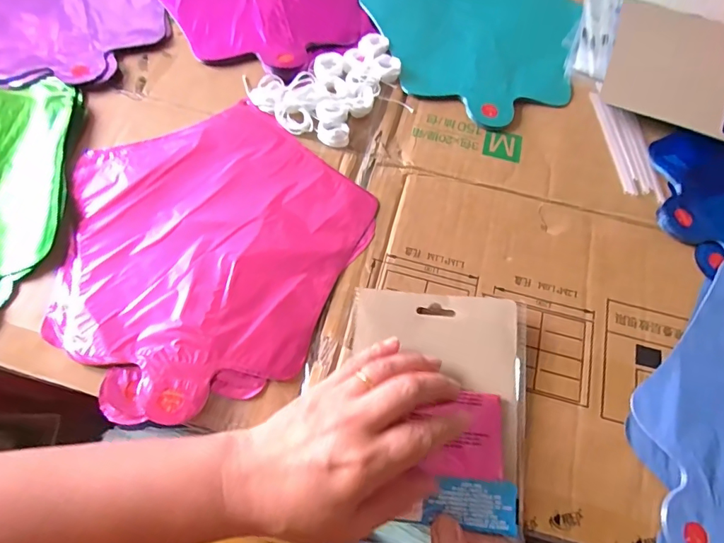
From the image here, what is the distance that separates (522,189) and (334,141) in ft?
0.550

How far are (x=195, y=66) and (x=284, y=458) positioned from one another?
1.229 feet

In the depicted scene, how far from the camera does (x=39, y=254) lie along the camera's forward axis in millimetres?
329

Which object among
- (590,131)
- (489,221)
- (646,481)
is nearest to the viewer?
(646,481)

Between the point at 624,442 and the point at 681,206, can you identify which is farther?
the point at 681,206

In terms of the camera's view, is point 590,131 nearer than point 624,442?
No

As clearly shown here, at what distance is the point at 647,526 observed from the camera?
28.3 cm

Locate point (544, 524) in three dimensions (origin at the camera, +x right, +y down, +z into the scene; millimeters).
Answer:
(114, 159, 280)

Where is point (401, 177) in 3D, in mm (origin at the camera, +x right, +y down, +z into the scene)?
(34, -81, 382)

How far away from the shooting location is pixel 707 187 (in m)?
0.386

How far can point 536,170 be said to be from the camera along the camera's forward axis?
39.1cm

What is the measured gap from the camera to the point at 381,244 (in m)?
0.354

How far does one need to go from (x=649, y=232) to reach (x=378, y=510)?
0.998 ft

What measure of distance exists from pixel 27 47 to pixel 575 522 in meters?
0.614

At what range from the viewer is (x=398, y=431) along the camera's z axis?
0.247 m

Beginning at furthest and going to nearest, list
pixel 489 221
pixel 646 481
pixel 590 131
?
pixel 590 131, pixel 489 221, pixel 646 481

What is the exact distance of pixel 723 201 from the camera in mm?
378

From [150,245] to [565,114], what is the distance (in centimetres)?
38.9

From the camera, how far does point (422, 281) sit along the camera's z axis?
345 millimetres

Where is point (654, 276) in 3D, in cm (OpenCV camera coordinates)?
(23.0, 0.4, 35.1)

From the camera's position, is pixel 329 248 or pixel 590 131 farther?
pixel 590 131

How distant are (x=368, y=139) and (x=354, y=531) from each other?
0.303m

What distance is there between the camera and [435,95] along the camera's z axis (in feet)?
1.402
